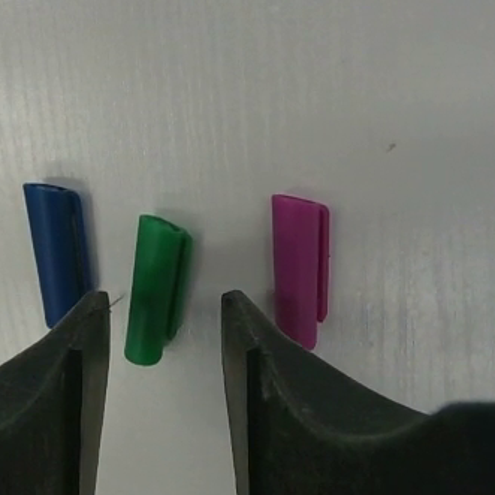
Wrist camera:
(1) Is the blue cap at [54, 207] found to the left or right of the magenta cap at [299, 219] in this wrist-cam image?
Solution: Left.
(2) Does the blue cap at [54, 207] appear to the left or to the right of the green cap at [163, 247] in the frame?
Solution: Left.
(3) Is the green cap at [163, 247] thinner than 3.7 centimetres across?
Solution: Yes.
